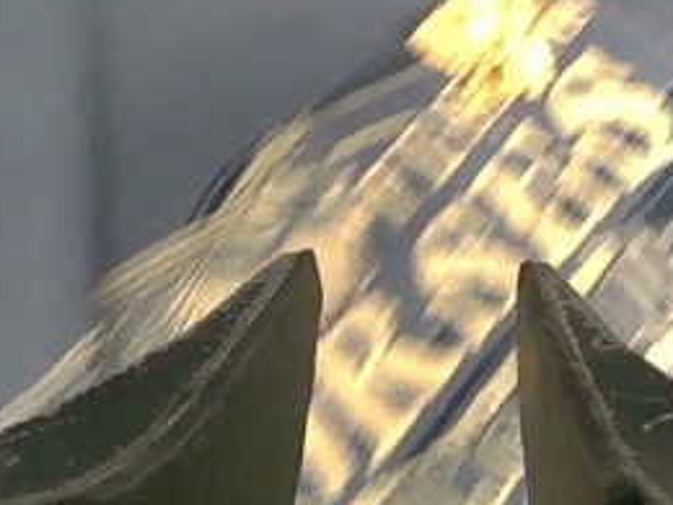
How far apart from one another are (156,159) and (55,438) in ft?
0.61

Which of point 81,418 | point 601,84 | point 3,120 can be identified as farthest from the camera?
point 601,84

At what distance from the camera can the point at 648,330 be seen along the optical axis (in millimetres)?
292

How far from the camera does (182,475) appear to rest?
82mm

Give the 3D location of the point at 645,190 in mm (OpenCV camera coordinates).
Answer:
(92, -18, 292)

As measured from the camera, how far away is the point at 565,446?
0.09m

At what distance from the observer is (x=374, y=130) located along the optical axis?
0.28 metres

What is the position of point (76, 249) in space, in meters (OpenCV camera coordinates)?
(-0.064, -0.001, 0.264)

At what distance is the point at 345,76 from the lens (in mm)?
275

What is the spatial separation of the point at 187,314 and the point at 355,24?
3.49 inches

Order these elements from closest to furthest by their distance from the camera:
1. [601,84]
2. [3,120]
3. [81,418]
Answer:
[81,418] < [3,120] < [601,84]

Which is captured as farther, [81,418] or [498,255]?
[498,255]

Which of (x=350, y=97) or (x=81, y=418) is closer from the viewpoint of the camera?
(x=81, y=418)

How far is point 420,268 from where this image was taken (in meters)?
0.28

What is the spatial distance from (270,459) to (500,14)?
0.20 metres

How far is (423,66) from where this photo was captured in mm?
283

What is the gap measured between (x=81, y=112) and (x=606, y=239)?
149 millimetres

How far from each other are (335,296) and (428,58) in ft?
0.24

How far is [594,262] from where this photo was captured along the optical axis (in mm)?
290

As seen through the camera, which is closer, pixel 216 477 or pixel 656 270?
pixel 216 477

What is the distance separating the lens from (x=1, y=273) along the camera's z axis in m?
0.26

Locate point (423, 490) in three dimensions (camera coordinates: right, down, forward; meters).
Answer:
(0.024, 0.065, 0.283)

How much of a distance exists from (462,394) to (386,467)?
0.03 meters
